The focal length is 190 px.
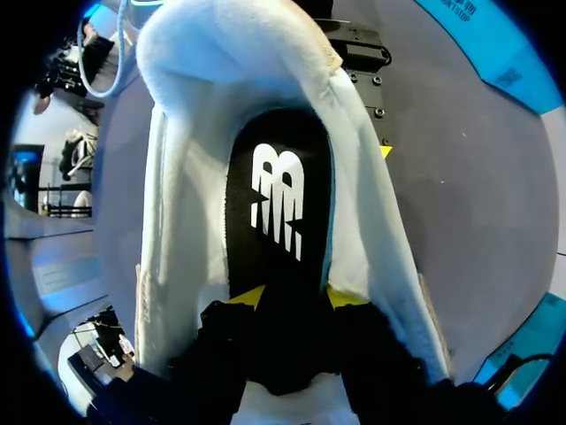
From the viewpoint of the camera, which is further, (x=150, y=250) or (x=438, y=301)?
(x=438, y=301)

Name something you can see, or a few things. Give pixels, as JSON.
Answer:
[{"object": "black insole", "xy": [276, 199]}]

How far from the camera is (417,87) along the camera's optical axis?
110 mm

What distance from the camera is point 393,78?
4.45 inches

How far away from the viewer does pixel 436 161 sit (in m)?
0.113

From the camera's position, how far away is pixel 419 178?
11.7 centimetres

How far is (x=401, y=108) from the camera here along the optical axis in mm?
115

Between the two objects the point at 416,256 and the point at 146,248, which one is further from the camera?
the point at 416,256

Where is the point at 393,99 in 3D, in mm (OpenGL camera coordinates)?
(80, 97, -115)

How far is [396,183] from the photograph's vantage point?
0.120 m

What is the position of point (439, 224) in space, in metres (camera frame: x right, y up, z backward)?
(0.115, -0.005, -0.116)

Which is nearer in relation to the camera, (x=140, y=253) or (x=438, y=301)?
(x=438, y=301)

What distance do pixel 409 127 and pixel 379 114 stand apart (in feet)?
0.215

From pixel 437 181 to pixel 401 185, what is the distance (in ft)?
0.115

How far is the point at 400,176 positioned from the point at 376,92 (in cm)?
6.6

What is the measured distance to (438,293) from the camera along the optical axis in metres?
0.117

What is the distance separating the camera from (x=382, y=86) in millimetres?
115

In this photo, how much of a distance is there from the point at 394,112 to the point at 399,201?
7.3 cm
